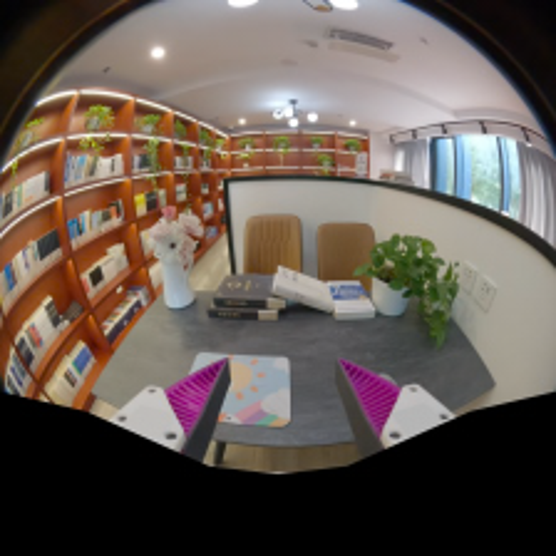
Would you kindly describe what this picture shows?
A wide-angle view shows an open two-fingered gripper over a dark grey table with books, a vase of flowers, a potted plant and a colourful patterned mat, in a room with chairs, filled bookshelves and a curtained window.
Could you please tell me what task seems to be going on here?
The gripper is held open over a table, seemingly about to handle something on it, though the exact task isn't clear.
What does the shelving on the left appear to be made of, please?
It appears to be made of reddish-brown wood.
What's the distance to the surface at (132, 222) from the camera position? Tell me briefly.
The camera is 1.62 meters from the surface at (132, 222).
